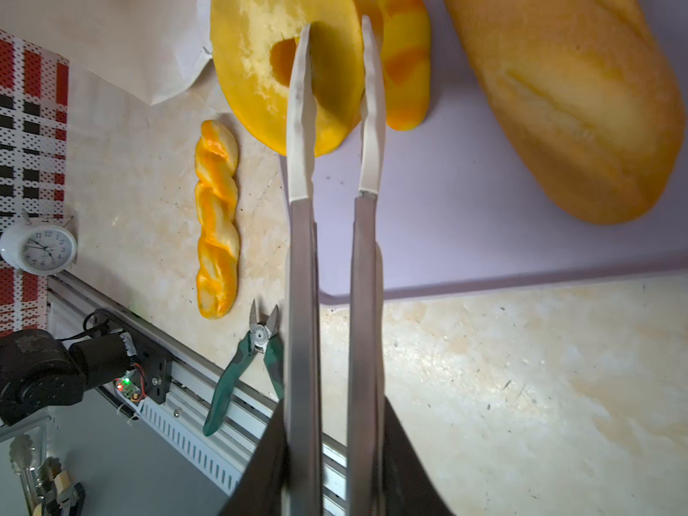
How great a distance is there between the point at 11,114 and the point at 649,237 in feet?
2.727

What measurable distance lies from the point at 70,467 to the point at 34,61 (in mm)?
712

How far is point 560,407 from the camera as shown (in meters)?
0.199

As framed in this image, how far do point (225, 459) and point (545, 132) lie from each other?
421 millimetres

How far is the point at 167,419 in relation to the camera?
0.388 metres

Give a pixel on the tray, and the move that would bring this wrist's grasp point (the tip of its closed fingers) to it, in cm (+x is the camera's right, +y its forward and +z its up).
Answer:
[468,232], offset (9.5, 11.9, 6.6)

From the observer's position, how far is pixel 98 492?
496 mm

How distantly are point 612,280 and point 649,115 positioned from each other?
82 mm

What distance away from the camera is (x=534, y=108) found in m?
0.156

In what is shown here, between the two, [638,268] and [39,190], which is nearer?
[638,268]

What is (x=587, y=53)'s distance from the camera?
0.139m

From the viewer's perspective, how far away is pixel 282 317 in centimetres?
29.6

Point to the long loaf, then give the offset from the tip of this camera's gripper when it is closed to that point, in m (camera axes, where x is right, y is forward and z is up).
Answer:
(571, 102), offset (0.118, 0.052, 0.121)

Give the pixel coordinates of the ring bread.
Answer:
[250,98]

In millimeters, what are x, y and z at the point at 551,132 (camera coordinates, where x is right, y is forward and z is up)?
(107, 155, 61)

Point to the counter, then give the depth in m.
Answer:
(535,379), 0.204 m

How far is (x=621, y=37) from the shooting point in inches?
5.37

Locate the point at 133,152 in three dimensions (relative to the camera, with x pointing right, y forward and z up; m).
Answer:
(-0.305, 0.397, 0.142)

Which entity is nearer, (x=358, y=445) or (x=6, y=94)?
(x=358, y=445)

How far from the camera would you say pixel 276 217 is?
29.1 centimetres

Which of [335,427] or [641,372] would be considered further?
[335,427]
